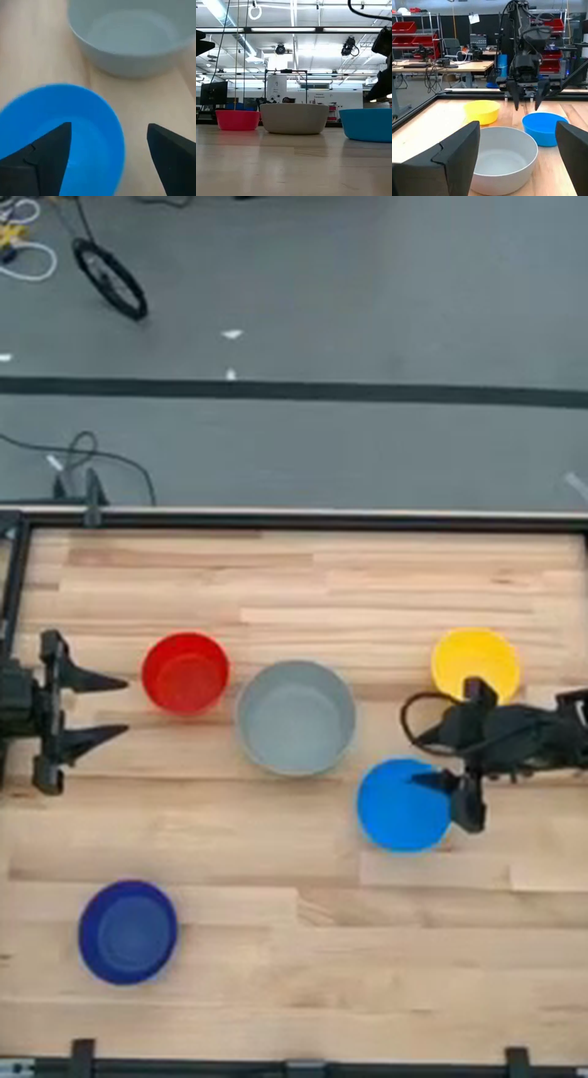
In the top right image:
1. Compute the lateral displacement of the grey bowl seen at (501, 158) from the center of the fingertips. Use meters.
Left by 0.014 m.
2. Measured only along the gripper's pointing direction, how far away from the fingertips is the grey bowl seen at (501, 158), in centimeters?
Around 22.3 cm.
